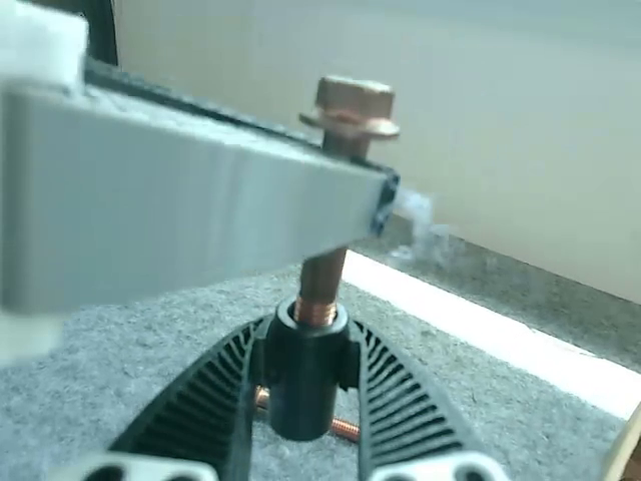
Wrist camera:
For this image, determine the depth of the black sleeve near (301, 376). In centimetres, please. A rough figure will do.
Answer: 11cm
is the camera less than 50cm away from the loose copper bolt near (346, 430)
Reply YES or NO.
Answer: YES
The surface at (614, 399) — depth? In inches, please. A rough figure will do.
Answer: 12in
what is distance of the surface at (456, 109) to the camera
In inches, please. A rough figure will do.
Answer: 18in
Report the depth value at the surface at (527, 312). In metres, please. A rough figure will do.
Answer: 0.39m
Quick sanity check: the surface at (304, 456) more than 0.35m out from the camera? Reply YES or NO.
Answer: NO
